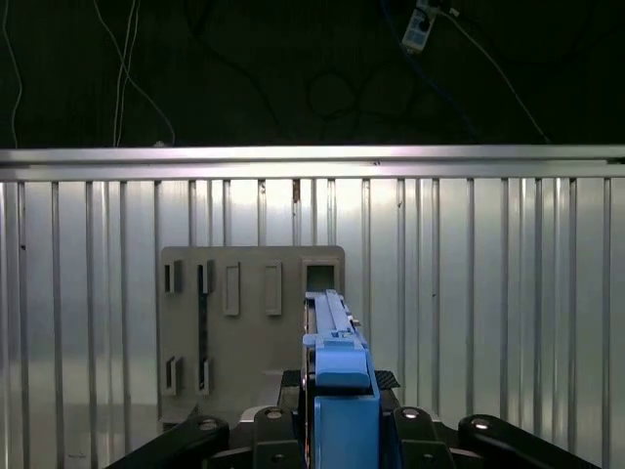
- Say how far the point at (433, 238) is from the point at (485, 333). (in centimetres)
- 12.6 centimeters
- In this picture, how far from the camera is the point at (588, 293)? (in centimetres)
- 44.6 centimeters
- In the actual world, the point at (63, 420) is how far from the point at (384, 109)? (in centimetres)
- 116.5 centimeters
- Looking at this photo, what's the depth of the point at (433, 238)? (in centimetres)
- 44.8 centimeters
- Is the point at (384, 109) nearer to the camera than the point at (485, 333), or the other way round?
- the point at (485, 333)
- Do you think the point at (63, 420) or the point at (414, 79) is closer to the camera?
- the point at (63, 420)
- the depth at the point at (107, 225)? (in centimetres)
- 44.7 centimeters
